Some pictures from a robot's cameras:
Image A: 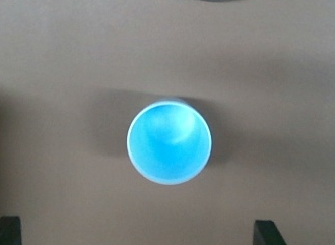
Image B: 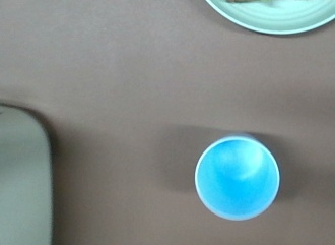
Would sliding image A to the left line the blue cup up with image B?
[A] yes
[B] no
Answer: B
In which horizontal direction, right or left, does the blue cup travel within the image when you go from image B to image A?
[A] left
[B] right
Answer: A
